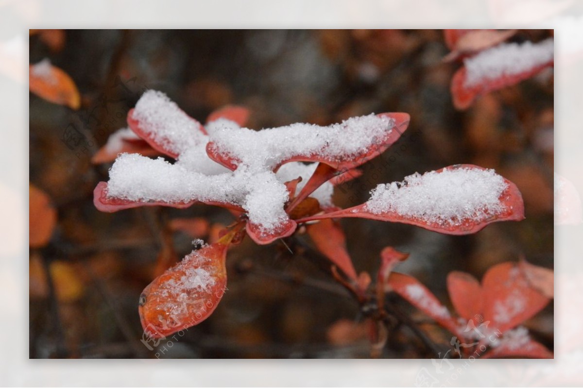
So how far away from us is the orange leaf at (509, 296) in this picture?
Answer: 11.3 centimetres
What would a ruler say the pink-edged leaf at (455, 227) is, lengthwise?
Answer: 2.6 centimetres
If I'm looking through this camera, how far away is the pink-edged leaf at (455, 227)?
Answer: 8.3 centimetres
